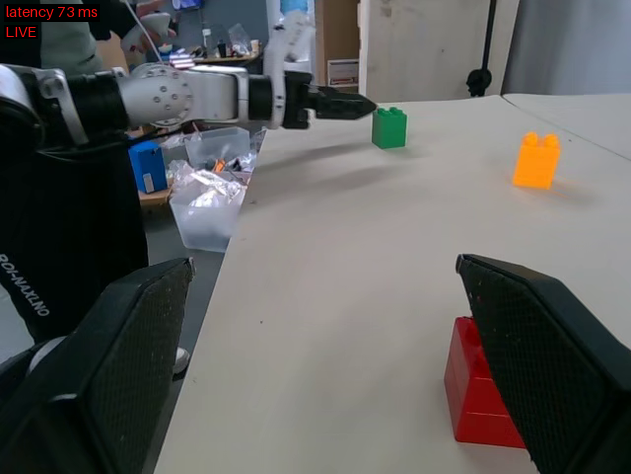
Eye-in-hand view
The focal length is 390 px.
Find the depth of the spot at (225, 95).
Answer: 0.379 metres.
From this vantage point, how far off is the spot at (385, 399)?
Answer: 0.173 metres.
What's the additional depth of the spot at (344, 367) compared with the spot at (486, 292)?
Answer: 0.099 metres.
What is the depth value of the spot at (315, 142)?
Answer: 0.504 metres.
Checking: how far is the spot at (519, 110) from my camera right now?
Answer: 0.608 metres.
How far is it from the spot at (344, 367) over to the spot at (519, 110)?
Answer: 0.587 metres.
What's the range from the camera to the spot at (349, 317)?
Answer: 0.219 metres.
